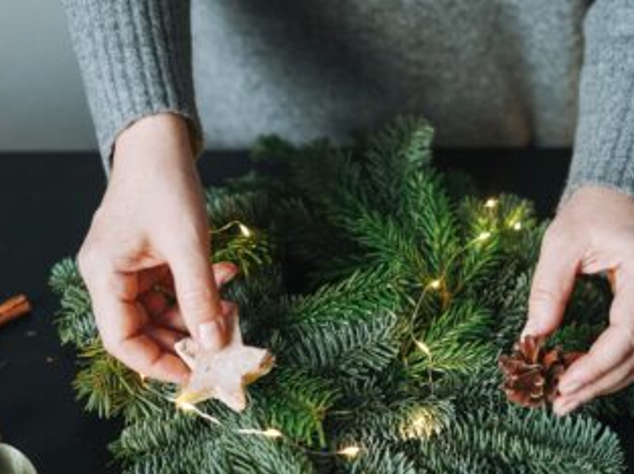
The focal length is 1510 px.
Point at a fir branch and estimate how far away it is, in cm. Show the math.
Position in the image: (545, 446)
Opposite edges: (456, 426), (622, 464)
Apparent size = sqrt((622 - 456)**2 + (464 - 426)**2) = 170 px
Real size ~ 9.7 cm
Distance = focal length * real size / apparent size = 1510 * 9.7 / 170 = 86.2 cm
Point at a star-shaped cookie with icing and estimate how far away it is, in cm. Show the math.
Position in the image: (223, 369)
Opposite edges: (181, 387), (272, 353)
Apparent size = sqrt((272 - 181)**2 + (387 - 353)**2) = 97 px
Real size ~ 5.4 cm
Distance = focal length * real size / apparent size = 1510 * 5.4 / 97 = 84.1 cm
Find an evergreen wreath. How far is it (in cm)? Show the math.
Position in the image: (359, 365)
Opposite edges: (88, 410), (606, 308)
Apparent size = sqrt((606 - 88)**2 + (410 - 308)**2) = 528 px
Real size ~ 30.6 cm
Distance = focal length * real size / apparent size = 1510 * 30.6 / 528 = 87.5 cm
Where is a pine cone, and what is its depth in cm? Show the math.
Position in the image: (533, 371)
Opposite edges: (507, 396), (560, 349)
Apparent size = sqrt((560 - 507)**2 + (396 - 349)**2) = 71 px
Real size ~ 3.9 cm
Distance = focal length * real size / apparent size = 1510 * 3.9 / 71 = 82.9 cm
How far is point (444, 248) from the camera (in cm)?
91.0
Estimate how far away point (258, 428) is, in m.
0.848
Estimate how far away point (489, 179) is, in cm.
111.7
